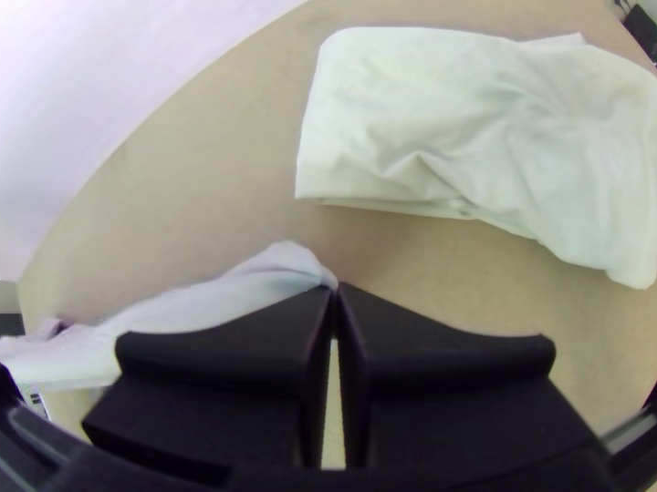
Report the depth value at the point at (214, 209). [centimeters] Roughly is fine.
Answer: 28 centimeters
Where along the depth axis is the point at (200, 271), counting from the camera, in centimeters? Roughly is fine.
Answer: 29 centimeters
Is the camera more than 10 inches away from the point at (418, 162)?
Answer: No
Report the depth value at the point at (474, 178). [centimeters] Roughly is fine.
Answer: 18 centimeters
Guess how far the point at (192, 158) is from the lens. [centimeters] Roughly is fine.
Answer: 30 centimeters
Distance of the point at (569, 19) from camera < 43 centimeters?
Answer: Yes
